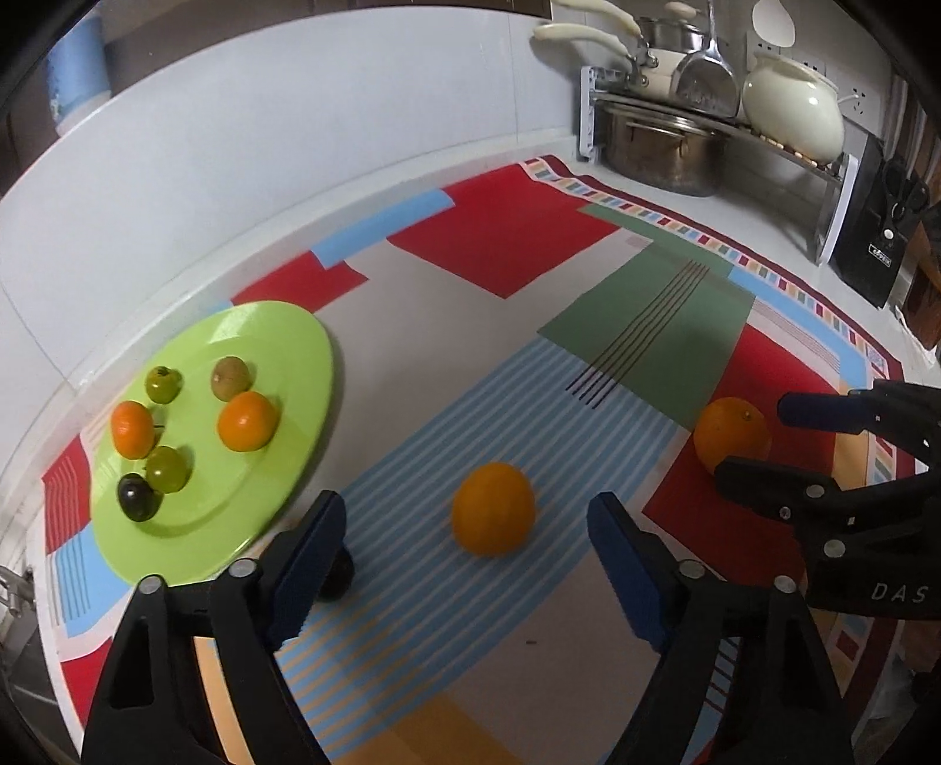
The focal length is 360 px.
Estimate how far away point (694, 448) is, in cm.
15.5
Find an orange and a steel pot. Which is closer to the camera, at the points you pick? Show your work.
Orange: pixel (493, 509), depth: about 12.2 cm
Steel pot: pixel (665, 147), depth: about 33.2 cm
Depths: 12.2 < 33.2
Closer to the camera: orange
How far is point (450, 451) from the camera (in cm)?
17.0
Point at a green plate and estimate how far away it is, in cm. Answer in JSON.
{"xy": [277, 353], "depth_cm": 21.1}
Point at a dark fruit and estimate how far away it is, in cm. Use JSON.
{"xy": [337, 580], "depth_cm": 12.1}
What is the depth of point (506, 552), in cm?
12.6
